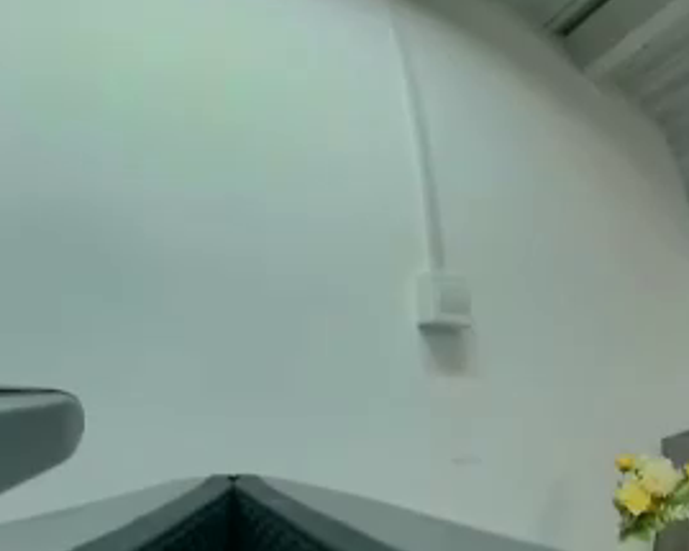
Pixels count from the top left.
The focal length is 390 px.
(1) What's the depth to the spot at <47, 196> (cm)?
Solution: 41.4 centimetres
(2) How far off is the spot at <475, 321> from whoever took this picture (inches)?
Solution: 29.0 inches
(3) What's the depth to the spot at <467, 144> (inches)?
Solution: 34.4 inches
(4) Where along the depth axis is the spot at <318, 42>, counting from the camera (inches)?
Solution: 29.3 inches
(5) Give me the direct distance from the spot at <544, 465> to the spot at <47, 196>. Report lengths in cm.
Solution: 102.1 centimetres
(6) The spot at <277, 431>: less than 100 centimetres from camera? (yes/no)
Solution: Yes
